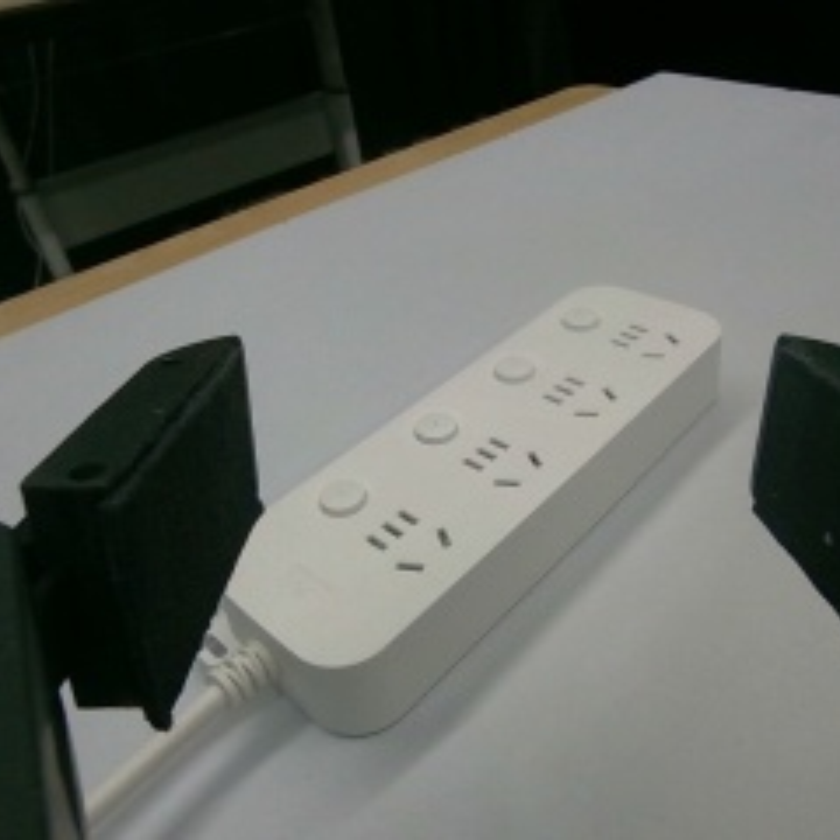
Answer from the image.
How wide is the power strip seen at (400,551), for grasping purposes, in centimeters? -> About 7.5 cm, judging by the image.
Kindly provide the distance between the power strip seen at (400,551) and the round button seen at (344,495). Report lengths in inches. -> Around 1.3 in.
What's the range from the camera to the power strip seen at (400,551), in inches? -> Approximately 8.8 in.
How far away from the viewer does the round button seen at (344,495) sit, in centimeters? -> Estimated at 24.5 cm.
